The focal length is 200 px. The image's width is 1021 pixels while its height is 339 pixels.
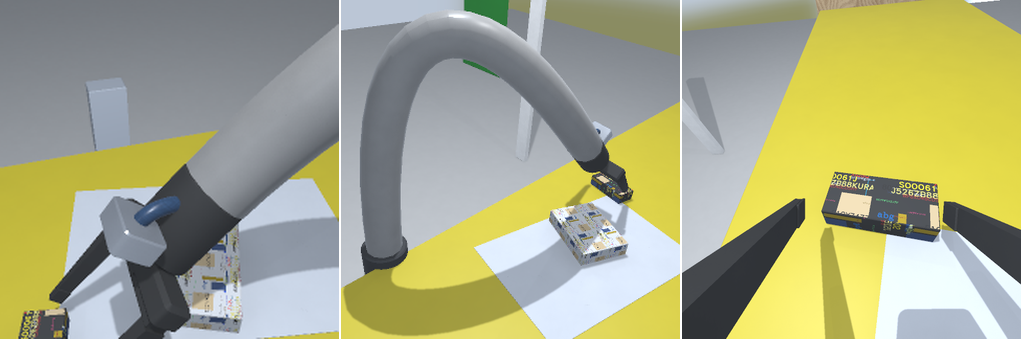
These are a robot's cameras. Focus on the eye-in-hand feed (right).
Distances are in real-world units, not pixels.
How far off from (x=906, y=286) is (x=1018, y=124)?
0.893 ft

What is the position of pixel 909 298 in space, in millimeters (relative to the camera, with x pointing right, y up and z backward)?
(46, -103, -156)

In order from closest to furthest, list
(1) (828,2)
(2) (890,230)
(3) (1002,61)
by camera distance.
(2) (890,230) → (3) (1002,61) → (1) (828,2)

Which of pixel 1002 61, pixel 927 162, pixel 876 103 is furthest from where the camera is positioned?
pixel 1002 61

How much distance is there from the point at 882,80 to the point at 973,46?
25.8cm

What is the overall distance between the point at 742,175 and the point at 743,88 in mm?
1255

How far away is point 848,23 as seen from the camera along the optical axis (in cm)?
64.4

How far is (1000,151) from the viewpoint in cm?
24.7

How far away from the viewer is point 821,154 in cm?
26.8

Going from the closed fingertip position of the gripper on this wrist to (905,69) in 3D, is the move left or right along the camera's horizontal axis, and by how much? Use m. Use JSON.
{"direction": "right", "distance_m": 0.094}

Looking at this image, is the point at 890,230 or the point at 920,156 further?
the point at 920,156

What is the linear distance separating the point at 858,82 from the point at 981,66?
9.73 inches

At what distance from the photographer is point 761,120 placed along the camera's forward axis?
64.30 inches

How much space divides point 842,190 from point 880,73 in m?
0.310

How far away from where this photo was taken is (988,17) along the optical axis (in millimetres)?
574

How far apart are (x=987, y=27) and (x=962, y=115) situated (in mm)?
422

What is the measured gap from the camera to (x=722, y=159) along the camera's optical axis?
1.375 meters

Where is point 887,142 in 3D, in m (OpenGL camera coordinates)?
(0.049, 0.038, -0.273)

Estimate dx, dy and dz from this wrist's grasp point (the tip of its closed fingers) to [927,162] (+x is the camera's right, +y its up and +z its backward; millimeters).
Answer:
(77, 41, -90)

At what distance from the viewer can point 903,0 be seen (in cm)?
76.4

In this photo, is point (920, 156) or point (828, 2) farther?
point (828, 2)

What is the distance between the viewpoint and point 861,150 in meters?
0.267

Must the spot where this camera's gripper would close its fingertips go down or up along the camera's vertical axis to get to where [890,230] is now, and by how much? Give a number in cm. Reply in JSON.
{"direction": "down", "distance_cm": 2.5}

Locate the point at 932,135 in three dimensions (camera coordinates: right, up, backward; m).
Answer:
(0.113, 0.047, -0.274)

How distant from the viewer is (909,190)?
0.187 meters

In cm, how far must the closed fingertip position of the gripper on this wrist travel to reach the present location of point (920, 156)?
12.9
